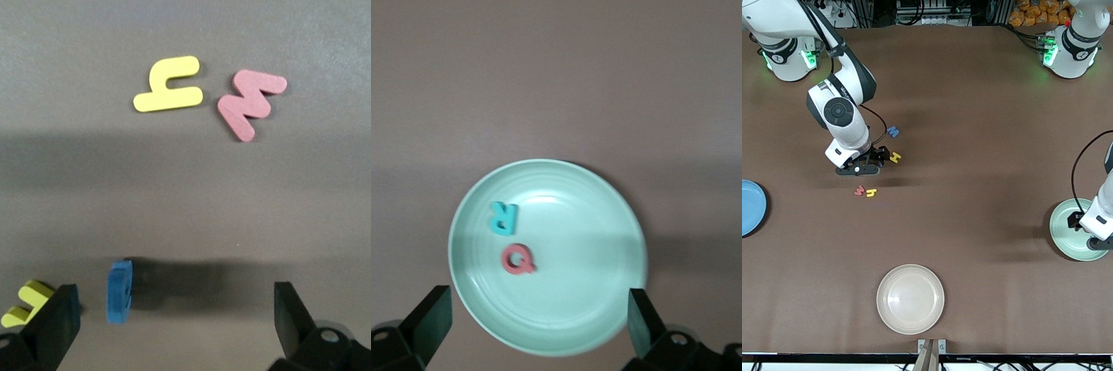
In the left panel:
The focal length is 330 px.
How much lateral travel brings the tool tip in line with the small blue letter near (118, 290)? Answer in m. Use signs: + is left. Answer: +0.029
